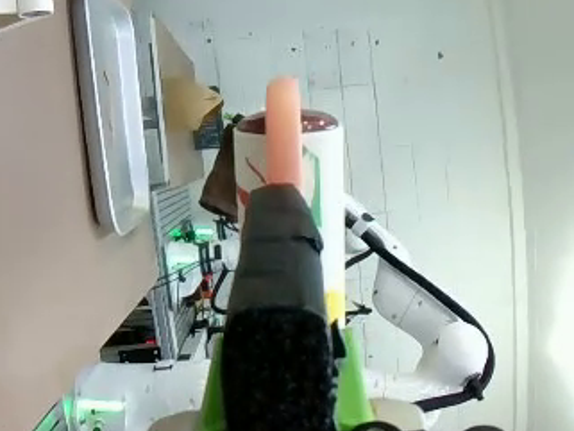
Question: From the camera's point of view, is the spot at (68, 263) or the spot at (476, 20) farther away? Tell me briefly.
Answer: the spot at (476, 20)

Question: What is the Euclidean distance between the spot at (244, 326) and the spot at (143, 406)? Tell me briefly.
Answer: I get 97.6 centimetres.

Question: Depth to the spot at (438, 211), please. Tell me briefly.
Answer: Depth: 418.2 centimetres.

